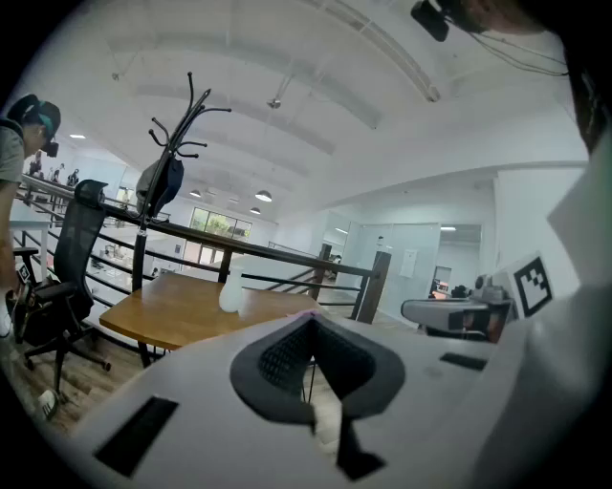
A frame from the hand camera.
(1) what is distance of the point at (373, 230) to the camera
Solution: 4.23m.
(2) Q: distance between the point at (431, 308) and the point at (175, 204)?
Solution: 7.55m.
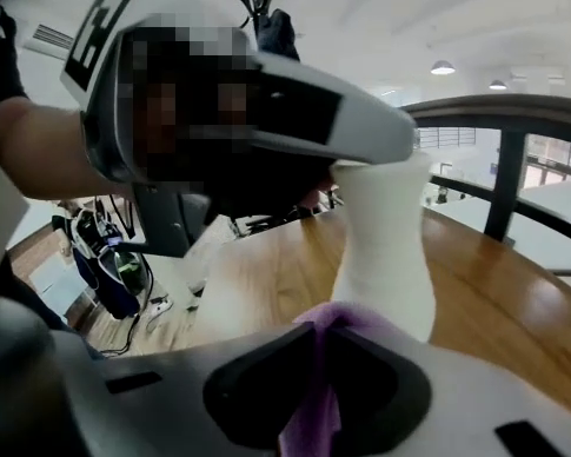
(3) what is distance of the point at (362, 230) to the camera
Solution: 0.09m.
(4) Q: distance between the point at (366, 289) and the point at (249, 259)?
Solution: 0.36m.
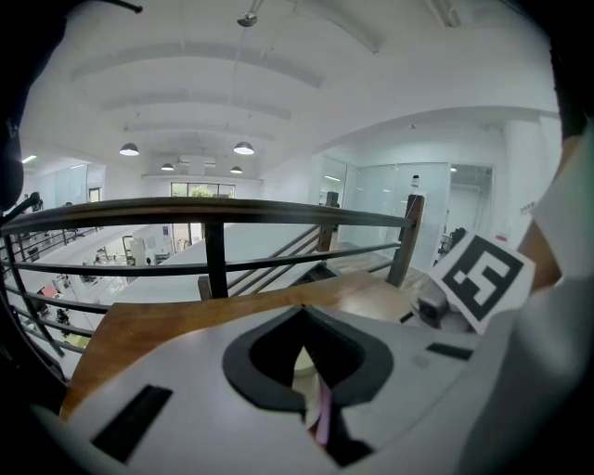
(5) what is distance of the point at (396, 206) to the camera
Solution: 2.97m.
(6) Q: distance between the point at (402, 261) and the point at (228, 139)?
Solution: 5.57m.
